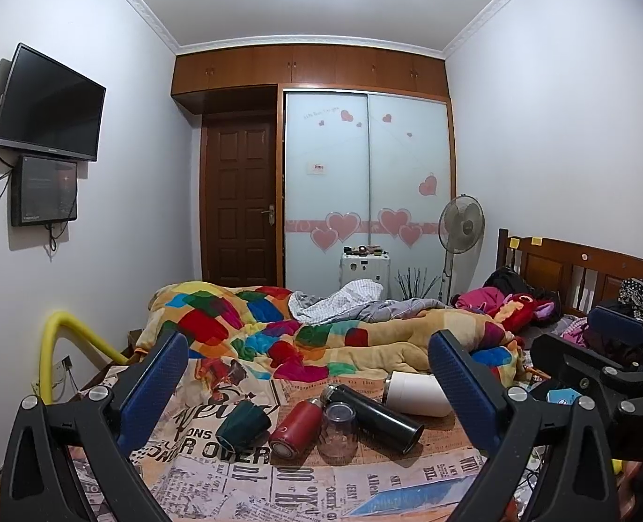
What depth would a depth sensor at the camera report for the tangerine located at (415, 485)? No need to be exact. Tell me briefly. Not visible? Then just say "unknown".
unknown
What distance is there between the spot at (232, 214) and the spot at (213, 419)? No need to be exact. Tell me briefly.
Somewhere around 262 centimeters.
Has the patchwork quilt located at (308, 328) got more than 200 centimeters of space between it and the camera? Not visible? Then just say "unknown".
no
